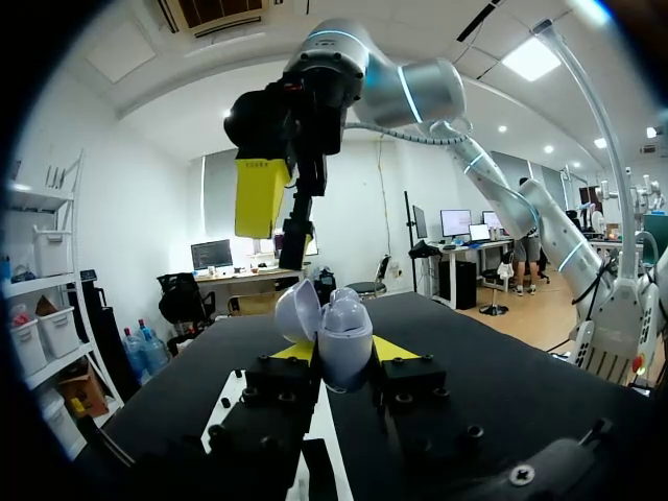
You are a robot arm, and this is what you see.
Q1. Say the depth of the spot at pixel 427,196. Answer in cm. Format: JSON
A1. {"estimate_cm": 288.9}

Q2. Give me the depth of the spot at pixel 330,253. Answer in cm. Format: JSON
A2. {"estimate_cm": 288.8}

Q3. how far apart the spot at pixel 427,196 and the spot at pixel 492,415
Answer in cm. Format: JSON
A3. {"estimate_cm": 308.6}

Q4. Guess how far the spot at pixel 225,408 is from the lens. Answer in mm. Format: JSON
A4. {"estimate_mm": 208}

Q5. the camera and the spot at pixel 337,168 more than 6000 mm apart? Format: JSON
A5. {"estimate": false}

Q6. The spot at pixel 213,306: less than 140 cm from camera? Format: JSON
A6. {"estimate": false}

